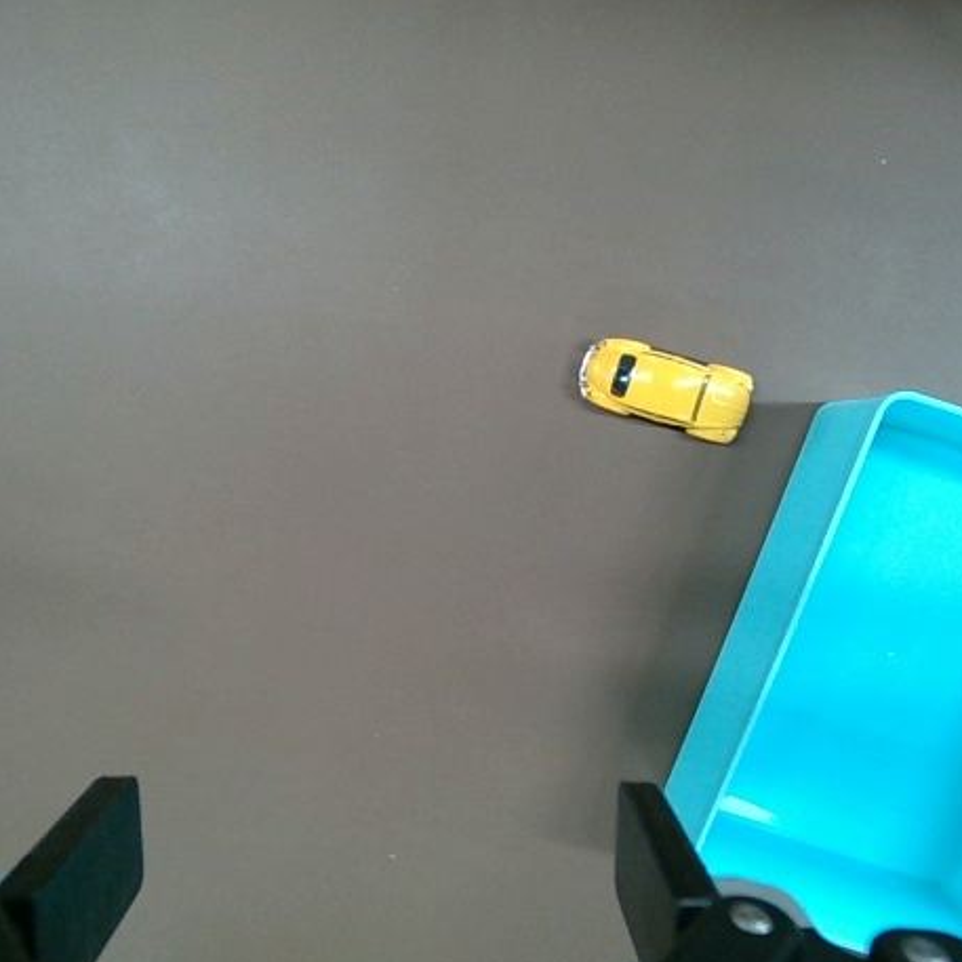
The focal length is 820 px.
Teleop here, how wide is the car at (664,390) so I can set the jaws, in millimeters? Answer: Somewhere near 44 mm.
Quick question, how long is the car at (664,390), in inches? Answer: around 4.2 in
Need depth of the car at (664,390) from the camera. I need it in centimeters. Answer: 50.6 cm, roughly.
